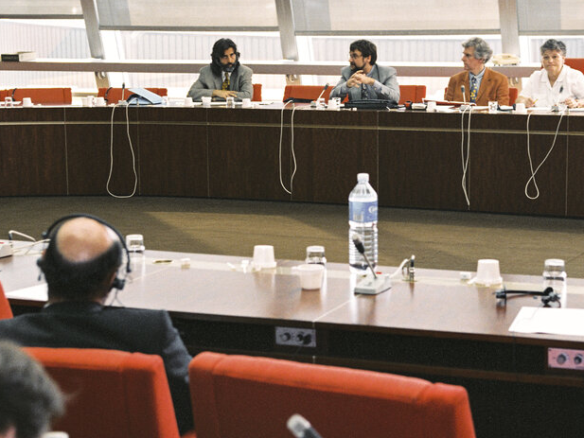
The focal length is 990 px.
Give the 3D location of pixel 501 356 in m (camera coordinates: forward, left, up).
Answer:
(2.81, -0.59, -0.39)

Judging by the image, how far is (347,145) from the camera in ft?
25.4

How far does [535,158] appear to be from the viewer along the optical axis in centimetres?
722

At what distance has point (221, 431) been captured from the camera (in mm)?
2045

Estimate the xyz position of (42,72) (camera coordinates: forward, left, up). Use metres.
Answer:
(12.72, 3.22, 1.89)

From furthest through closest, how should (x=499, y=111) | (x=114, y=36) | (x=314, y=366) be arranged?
(x=114, y=36), (x=499, y=111), (x=314, y=366)

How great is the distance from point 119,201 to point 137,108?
2.61 ft

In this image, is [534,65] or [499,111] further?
[534,65]

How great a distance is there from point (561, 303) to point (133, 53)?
9.70 meters

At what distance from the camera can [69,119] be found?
8.45 meters

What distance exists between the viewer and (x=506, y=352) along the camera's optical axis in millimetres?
2798

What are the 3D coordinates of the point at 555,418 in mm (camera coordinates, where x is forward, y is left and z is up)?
(2886, -761, -578)

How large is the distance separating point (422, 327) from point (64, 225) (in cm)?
105

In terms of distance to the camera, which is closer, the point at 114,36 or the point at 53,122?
the point at 53,122

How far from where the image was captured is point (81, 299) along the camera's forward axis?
2.43 meters

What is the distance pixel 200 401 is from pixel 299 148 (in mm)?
5981

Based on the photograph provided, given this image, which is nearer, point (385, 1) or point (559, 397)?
point (559, 397)

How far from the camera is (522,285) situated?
10.9 feet

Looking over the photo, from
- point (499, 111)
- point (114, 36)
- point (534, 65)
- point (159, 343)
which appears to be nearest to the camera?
point (159, 343)

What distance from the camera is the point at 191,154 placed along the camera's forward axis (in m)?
8.24

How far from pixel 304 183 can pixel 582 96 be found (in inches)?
88.0

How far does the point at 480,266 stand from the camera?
11.1 feet

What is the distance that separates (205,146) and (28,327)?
19.4ft
